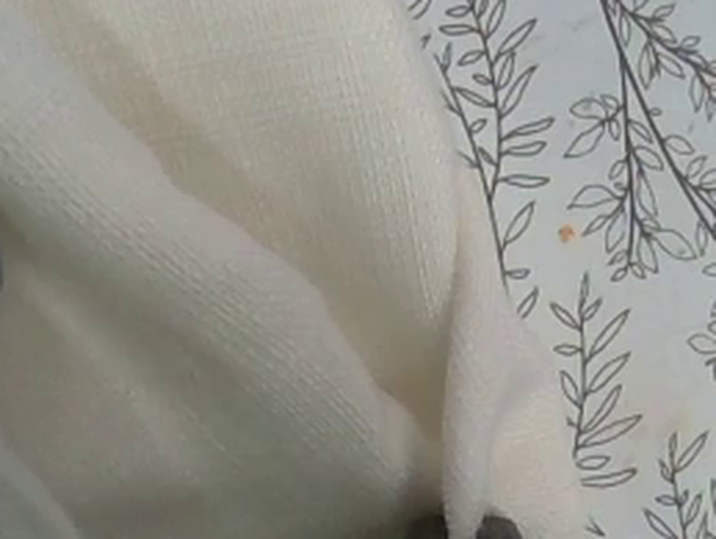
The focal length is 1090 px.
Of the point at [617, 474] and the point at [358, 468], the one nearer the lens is the point at [358, 468].
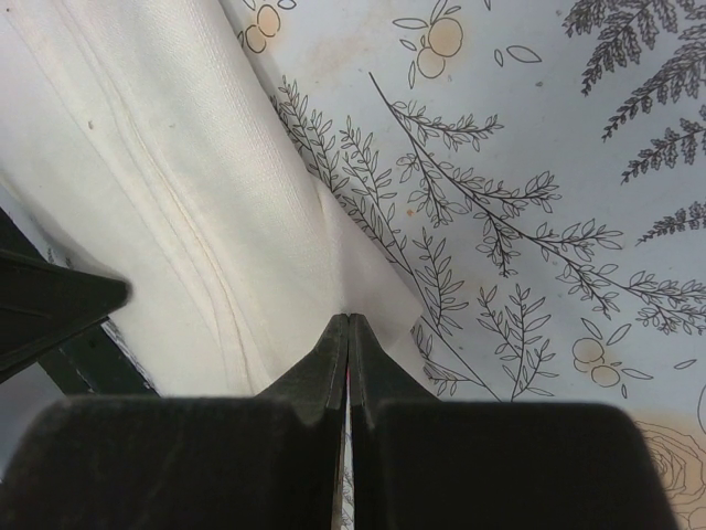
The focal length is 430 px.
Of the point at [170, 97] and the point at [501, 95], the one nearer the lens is the point at [501, 95].
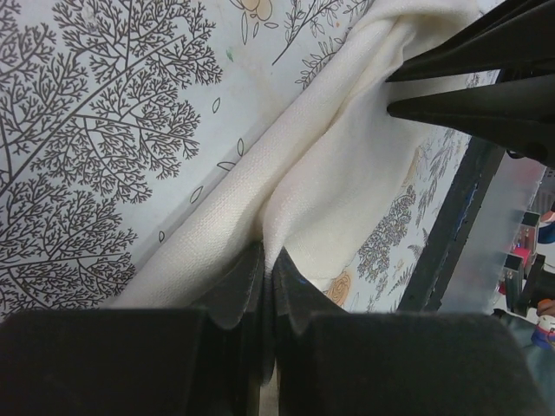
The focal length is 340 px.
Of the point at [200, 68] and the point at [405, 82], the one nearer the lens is the point at [200, 68].
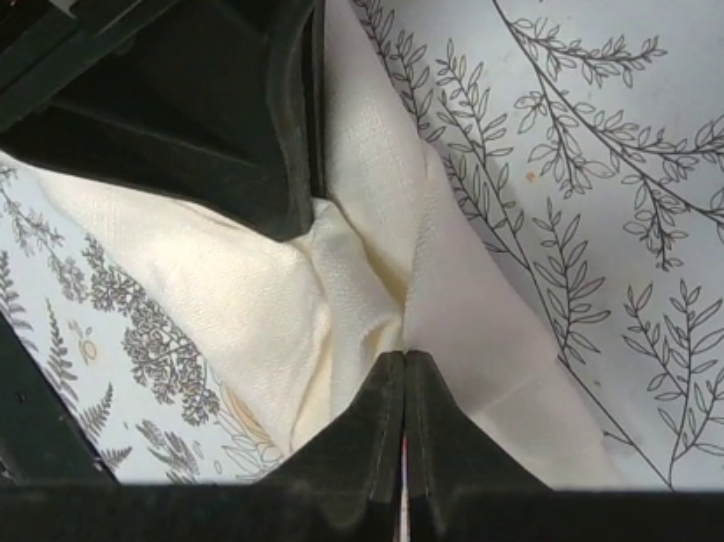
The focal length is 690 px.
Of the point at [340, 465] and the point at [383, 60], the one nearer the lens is the point at [340, 465].
